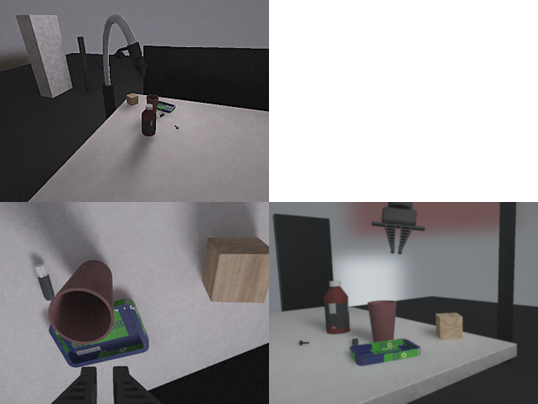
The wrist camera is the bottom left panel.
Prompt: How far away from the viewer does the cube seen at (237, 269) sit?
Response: Somewhere near 28.2 centimeters.

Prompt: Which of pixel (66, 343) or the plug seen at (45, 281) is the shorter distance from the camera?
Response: The plug seen at (45, 281) is the nearer one.

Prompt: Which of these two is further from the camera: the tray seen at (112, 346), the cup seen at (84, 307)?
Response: It would be the tray.

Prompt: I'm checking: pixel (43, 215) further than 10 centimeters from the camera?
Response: Yep

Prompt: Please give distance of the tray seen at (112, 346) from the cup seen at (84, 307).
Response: Just about 9.9 centimeters.

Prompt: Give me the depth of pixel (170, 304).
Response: 36.5 centimeters from the camera.

